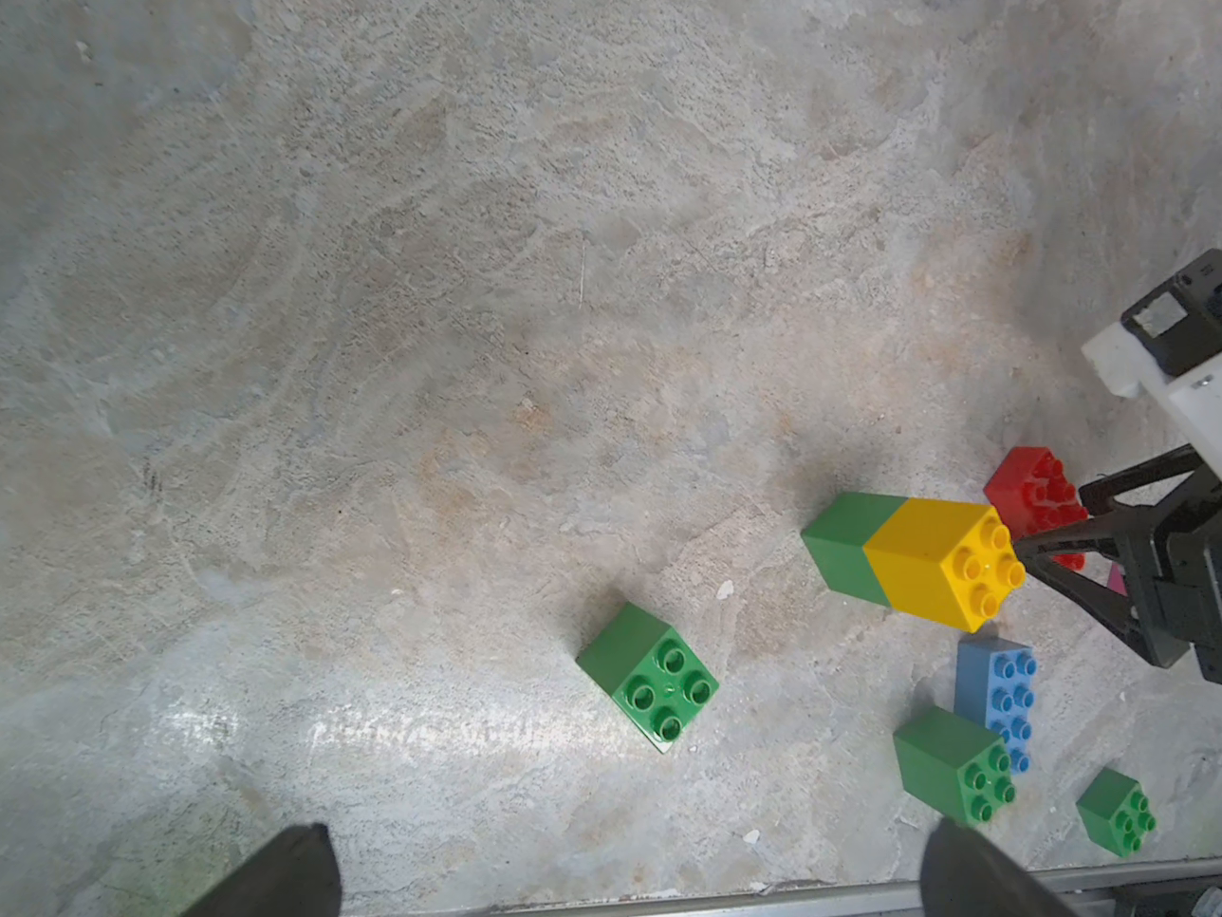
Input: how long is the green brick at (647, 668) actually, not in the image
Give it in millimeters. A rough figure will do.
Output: about 43 mm
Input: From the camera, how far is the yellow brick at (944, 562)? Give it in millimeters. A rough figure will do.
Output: about 217 mm
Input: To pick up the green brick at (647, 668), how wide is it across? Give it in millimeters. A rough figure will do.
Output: about 30 mm
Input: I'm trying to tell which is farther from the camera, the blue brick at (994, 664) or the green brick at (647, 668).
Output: the blue brick
